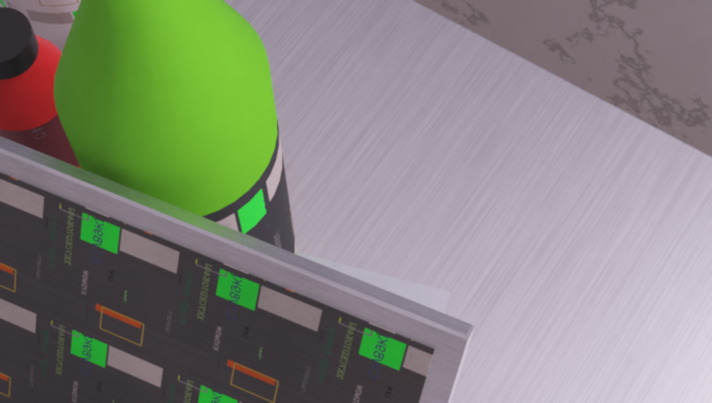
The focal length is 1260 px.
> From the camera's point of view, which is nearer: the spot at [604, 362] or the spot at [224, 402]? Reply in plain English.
Out of the spot at [604, 362] and the spot at [224, 402], closest to the camera is the spot at [224, 402].
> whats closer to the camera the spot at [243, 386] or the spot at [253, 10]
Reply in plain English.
Of the spot at [243, 386] and the spot at [253, 10], the camera is closer to the spot at [243, 386].
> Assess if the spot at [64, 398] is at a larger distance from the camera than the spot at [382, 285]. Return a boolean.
False
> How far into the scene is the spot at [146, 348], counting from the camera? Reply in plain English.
In this image, the depth of the spot at [146, 348] is roughly 0.444 metres.
